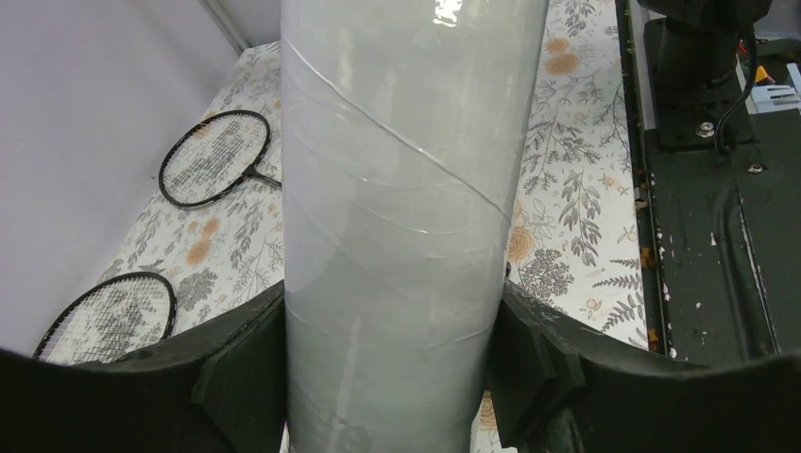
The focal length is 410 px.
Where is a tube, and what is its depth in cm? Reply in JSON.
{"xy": [410, 71], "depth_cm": 7.4}
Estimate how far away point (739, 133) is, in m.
0.356
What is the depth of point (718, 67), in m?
0.370
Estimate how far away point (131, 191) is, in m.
0.664
